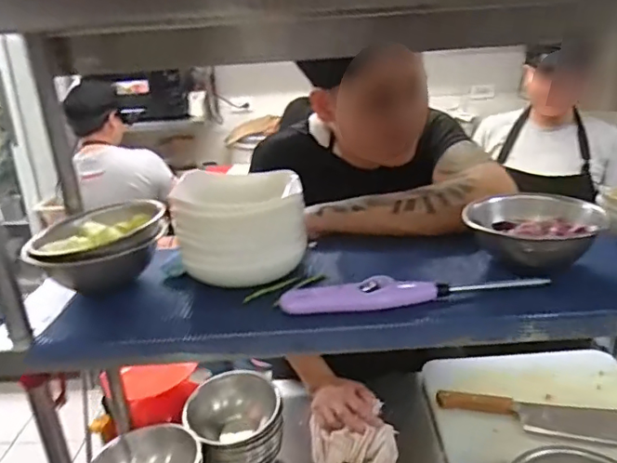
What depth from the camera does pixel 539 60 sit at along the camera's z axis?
1.339 metres

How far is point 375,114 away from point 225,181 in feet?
0.853

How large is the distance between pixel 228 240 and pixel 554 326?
1.158 ft

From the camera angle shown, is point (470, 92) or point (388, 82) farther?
point (470, 92)

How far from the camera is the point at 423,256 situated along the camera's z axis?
0.699m

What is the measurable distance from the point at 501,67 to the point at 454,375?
177.4cm

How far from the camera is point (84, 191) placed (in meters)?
1.602

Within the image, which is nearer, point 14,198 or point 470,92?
point 14,198

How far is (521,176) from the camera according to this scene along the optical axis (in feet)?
4.727

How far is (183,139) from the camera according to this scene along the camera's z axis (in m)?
2.477

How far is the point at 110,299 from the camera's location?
2.017 feet

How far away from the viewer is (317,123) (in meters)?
0.897

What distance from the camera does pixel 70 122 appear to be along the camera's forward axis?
1.626 m

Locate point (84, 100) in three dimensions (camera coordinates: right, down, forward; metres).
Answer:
(-0.683, -0.398, 1.614)

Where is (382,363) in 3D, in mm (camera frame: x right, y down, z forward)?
(148, 264, 1049)

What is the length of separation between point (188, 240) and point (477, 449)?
2.038 feet

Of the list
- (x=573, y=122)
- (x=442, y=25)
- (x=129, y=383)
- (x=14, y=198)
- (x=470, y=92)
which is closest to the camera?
(x=442, y=25)

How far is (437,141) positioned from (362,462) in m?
0.548

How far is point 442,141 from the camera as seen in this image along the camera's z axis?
872 millimetres

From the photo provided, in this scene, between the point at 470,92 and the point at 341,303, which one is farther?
the point at 470,92

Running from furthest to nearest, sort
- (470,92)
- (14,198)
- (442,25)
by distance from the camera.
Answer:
(470,92) → (14,198) → (442,25)

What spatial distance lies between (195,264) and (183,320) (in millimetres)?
64

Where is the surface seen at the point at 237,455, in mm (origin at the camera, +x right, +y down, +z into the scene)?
(-110, 345, 815)
